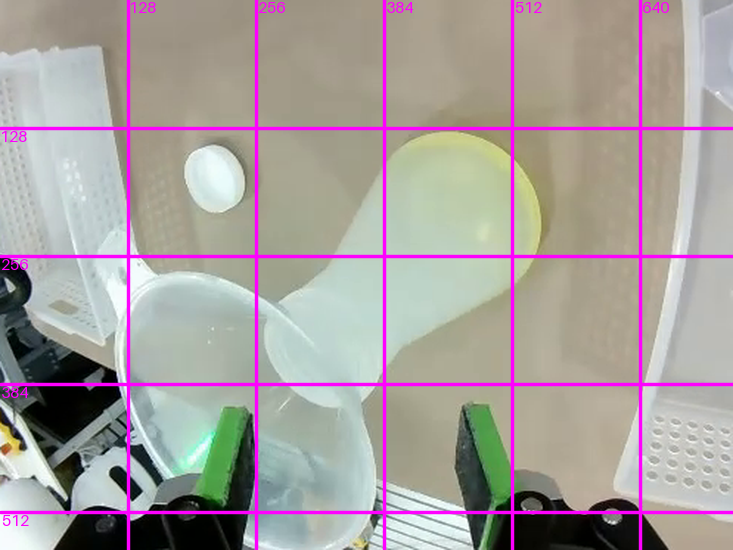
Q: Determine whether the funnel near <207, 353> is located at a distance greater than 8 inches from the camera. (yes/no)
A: No.
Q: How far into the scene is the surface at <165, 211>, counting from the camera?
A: 18.0 inches.
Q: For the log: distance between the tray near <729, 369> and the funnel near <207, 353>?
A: 12.0 inches.
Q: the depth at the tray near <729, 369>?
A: 10.9 inches.
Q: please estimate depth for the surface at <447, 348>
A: 14.8 inches.
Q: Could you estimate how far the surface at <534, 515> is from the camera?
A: 3.6 inches.
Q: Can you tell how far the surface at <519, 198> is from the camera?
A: 11.6 inches.
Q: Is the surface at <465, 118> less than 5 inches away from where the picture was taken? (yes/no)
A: No.
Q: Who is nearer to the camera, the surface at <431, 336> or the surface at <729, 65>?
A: The surface at <729, 65>.
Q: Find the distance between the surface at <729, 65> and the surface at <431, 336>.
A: 10.4 inches.
